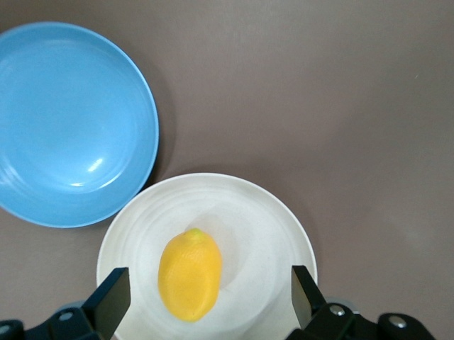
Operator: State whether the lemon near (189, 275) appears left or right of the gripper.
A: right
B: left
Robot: B
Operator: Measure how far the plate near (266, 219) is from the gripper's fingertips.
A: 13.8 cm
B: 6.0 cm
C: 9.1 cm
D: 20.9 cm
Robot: A
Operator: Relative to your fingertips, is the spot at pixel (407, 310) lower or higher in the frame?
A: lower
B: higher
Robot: A
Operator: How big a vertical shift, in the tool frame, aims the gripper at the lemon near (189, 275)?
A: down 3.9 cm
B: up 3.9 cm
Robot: A
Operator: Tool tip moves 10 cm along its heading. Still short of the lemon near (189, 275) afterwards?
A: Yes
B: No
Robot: B
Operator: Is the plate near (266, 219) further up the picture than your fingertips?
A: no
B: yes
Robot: B
